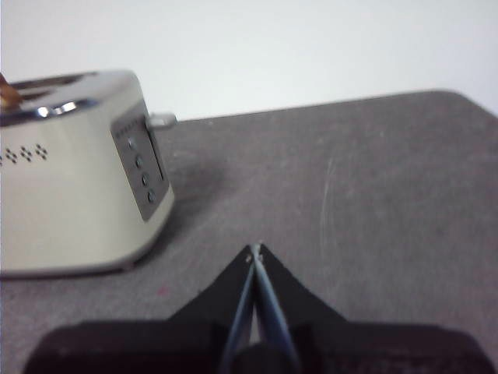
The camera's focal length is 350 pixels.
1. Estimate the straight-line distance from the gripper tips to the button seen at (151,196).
0.273 m
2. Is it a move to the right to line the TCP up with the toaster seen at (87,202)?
no
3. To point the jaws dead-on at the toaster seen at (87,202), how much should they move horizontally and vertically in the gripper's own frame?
left 0.150 m / down 0.055 m
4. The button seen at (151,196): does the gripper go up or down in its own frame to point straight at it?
down
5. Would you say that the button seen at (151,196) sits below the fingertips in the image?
no
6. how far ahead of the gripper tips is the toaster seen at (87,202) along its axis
0.184 m
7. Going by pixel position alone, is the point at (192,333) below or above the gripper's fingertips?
below
